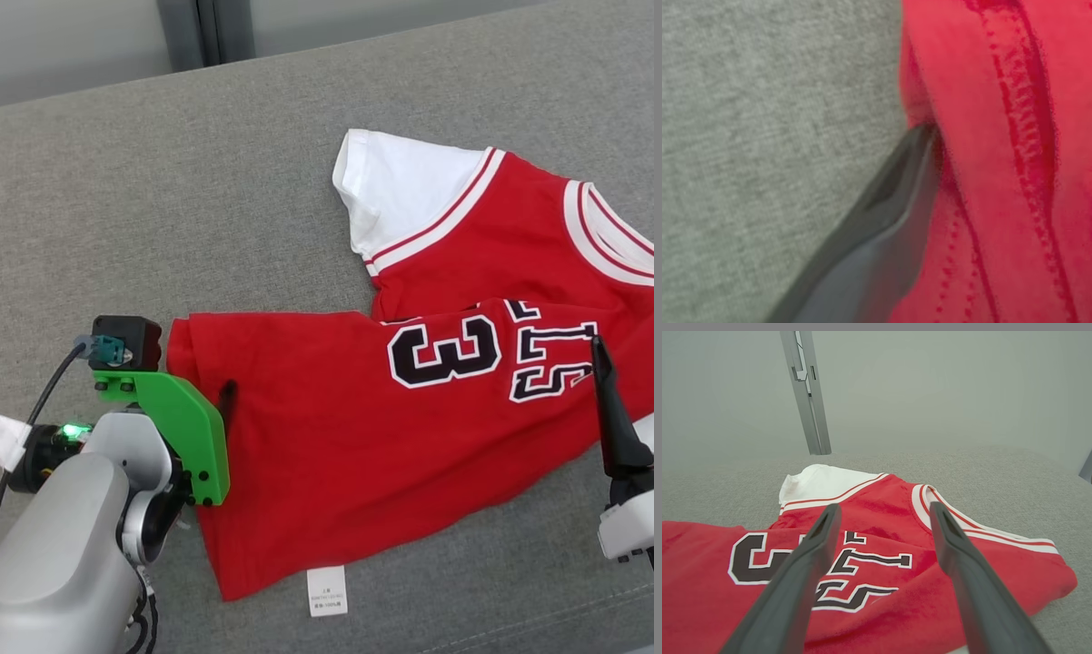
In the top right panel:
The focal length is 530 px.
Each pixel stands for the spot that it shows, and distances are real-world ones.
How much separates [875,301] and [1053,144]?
40 mm

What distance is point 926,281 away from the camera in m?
0.094

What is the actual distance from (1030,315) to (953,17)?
5.3 cm

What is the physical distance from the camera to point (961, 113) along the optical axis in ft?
0.297

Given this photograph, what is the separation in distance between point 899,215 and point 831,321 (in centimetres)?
1.8

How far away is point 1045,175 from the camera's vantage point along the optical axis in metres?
0.091

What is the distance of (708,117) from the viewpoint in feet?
0.345

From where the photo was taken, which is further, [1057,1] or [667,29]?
[667,29]

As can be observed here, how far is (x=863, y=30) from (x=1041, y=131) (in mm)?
40

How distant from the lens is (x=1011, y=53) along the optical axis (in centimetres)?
8.8

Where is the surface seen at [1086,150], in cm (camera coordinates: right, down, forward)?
(3.7, -0.2, 8.9)

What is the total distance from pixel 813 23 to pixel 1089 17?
0.171ft

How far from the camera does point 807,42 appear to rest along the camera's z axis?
0.346 ft

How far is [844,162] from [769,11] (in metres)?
0.032

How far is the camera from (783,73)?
0.105 meters

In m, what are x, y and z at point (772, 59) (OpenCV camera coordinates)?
(-0.019, -0.019, 0.106)

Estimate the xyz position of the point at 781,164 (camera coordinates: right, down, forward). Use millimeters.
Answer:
(-16, 0, 103)

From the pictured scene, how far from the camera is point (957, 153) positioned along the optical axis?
0.092 meters

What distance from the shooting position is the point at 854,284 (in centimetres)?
7.4
